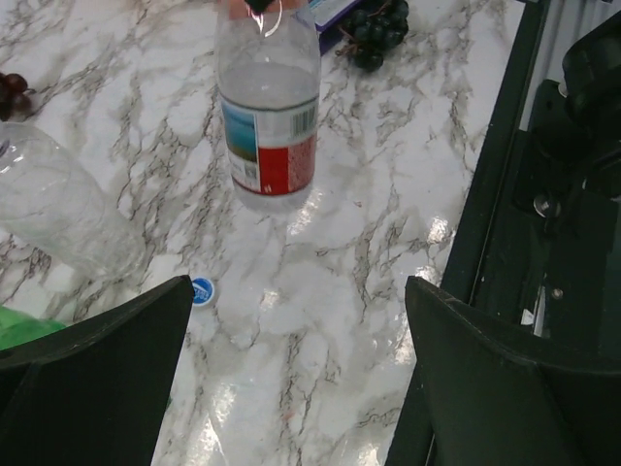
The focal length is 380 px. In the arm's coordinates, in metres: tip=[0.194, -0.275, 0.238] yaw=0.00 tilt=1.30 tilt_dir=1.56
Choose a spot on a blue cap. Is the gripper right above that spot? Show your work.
Blue cap: at (204, 286)
Going straight down, the gripper lands at: (297, 357)
Offset right in the image: about -0.088 m
Offset up in the image: about 0.061 m
Image right, in the arm's axes = (cos(yaw), sin(yaw)) = (cos(0.00), sin(0.00)) = (1.000, 0.000)
Image up, in the arm's axes = (-sin(yaw), cos(yaw)) = (0.000, 1.000)
Move = offset right * image right + offset up * image up = -0.088 * (1.000, 0.000) + 0.061 * (0.000, 1.000) = (-0.088, 0.061) m
Goal = tip + move = (0.194, -0.275) + (-0.088, 0.061) = (0.106, -0.214) m
Length of the move = sqrt((-0.088)^2 + 0.061^2) = 0.107 m
Lined up (within 0.02 m)? 0.107 >= 0.02, so no
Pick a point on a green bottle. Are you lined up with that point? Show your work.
Green bottle: at (20, 329)
Going straight down, the gripper lands at: (297, 357)
Offset right in the image: about -0.194 m
Offset up in the image: about 0.007 m
Image right, in the arm's axes = (cos(yaw), sin(yaw)) = (cos(0.00), sin(0.00)) = (1.000, 0.000)
Image up, in the arm's axes = (-sin(yaw), cos(yaw)) = (0.000, 1.000)
Move = offset right * image right + offset up * image up = -0.194 * (1.000, 0.000) + 0.007 * (0.000, 1.000) = (-0.194, 0.007) m
Goal = tip + move = (0.194, -0.275) + (-0.194, 0.007) = (0.000, -0.268) m
Length of the move = sqrt((-0.194)^2 + 0.007^2) = 0.194 m
Lined up (within 0.02 m)? 0.194 >= 0.02, so no
